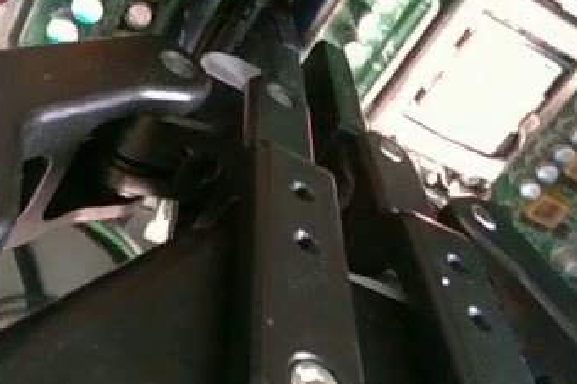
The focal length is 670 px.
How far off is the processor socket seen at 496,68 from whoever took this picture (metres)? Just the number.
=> 0.183
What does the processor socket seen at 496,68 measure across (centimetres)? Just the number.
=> 5.4
